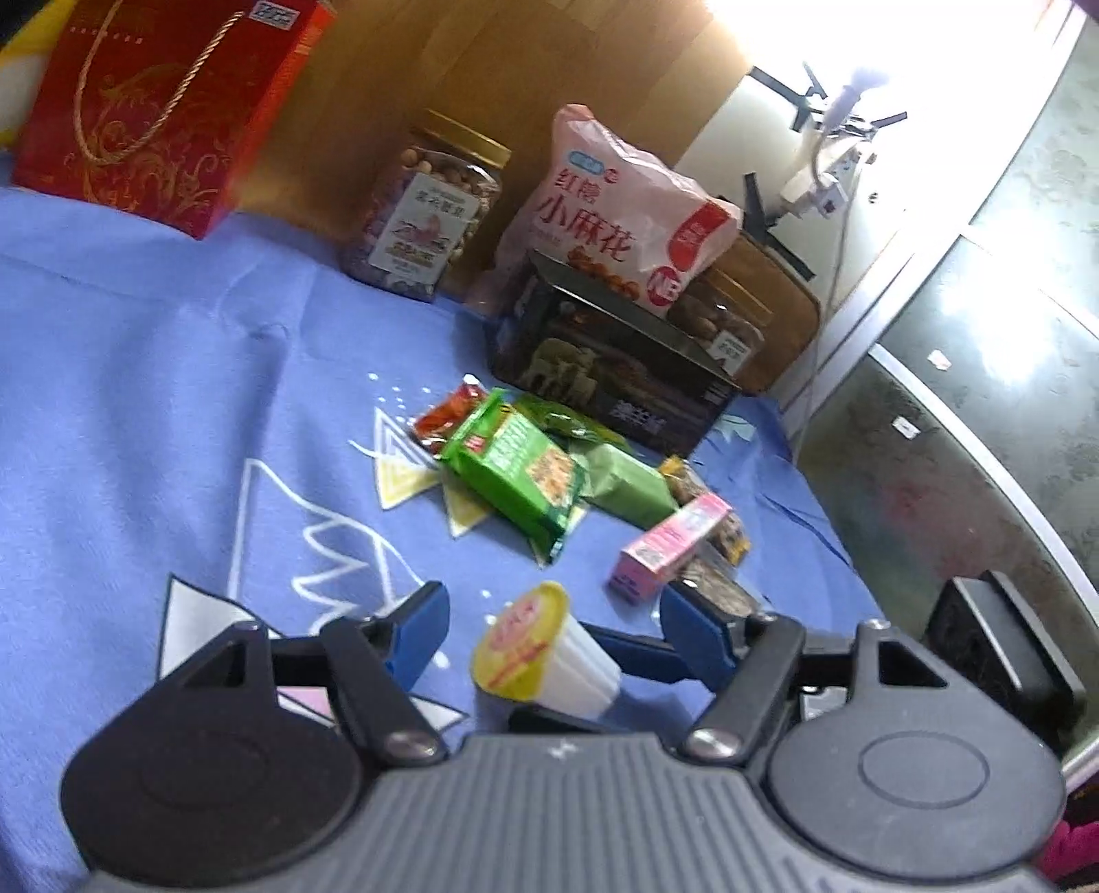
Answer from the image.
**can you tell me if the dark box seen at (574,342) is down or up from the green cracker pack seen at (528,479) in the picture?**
up

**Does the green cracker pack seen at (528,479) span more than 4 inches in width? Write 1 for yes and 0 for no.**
0

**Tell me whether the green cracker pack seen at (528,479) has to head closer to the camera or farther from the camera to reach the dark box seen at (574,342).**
farther

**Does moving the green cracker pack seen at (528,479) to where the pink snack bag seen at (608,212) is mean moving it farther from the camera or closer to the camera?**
farther

